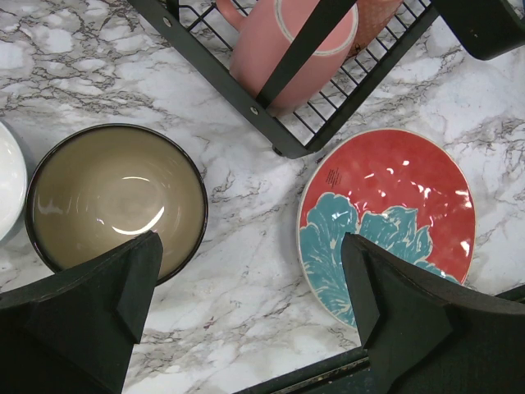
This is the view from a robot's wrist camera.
I need to move sideways to line up with the white plate seen at (x=10, y=205), and the move is 19.6 cm to the left.
The forward offset of the white plate seen at (x=10, y=205) from the gripper's fingertips along the gripper's pointing direction is 7.8 cm.
